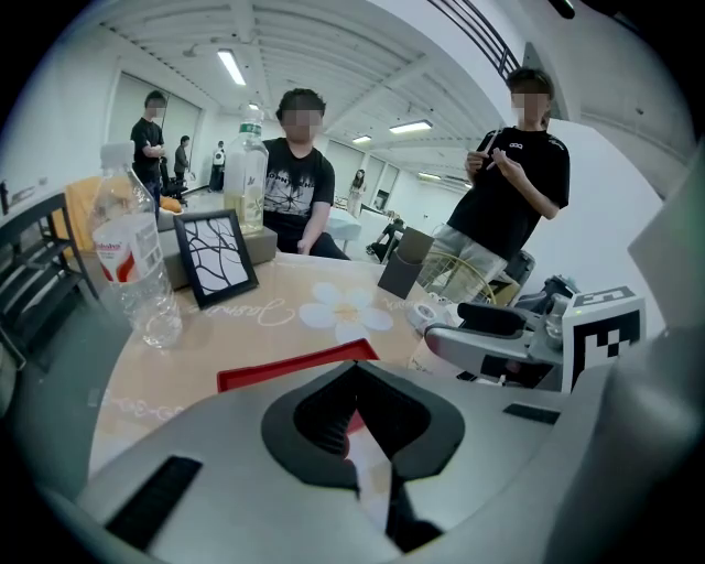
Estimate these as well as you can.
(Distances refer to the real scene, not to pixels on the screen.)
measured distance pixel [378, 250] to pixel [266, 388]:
311.7 cm
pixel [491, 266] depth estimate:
62.7 cm
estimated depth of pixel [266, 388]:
6.9 cm
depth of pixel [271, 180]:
62.4 cm
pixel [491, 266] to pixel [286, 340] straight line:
83.9 cm
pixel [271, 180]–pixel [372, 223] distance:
351.2 cm
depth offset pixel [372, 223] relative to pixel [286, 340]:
368.5 cm
